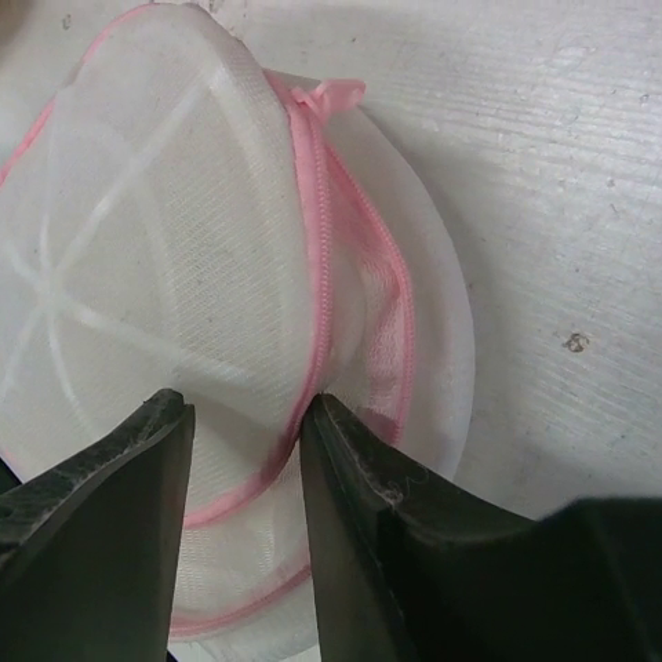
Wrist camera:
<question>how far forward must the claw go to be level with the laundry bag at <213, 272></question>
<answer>0.014 m.</answer>
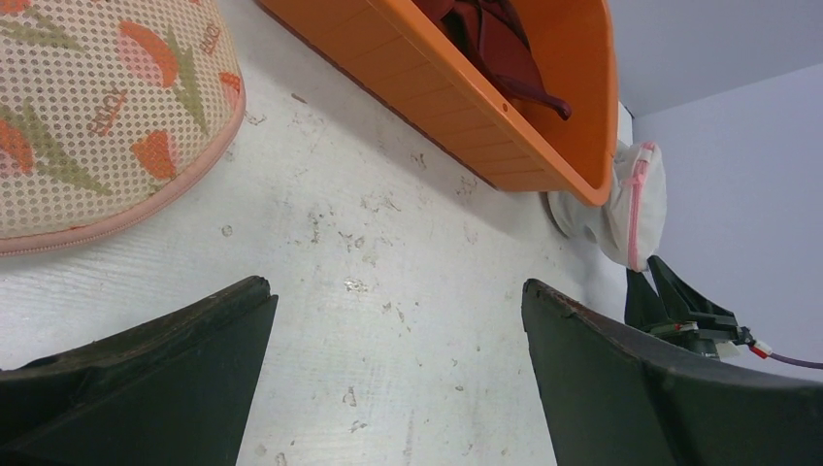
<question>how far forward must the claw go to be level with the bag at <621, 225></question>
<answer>0.230 m.</answer>
